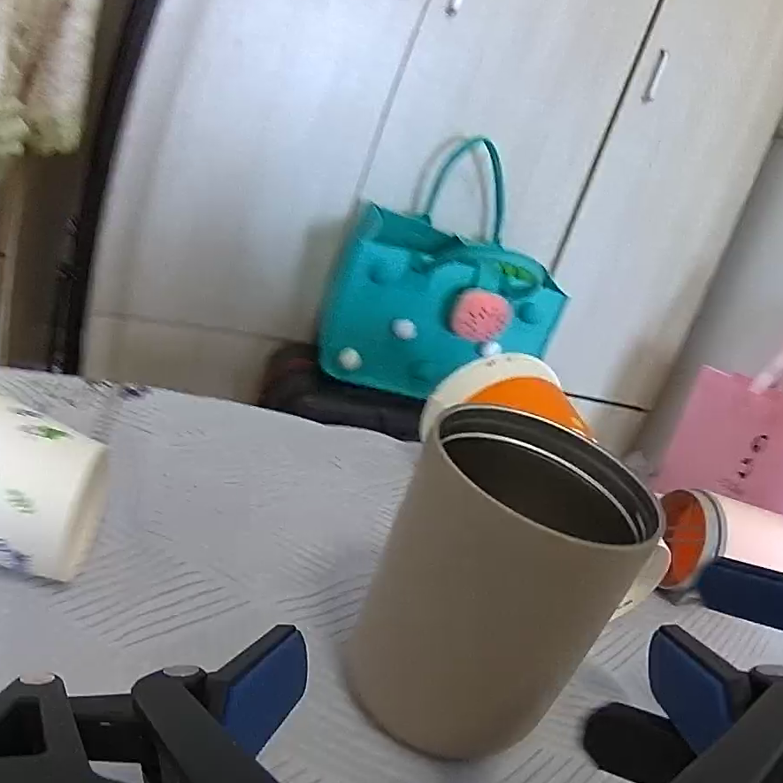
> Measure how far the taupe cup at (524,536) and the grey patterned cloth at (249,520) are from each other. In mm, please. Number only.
163
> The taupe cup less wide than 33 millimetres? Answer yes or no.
no
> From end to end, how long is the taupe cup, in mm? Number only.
115
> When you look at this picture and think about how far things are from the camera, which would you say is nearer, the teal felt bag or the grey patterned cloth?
grey patterned cloth
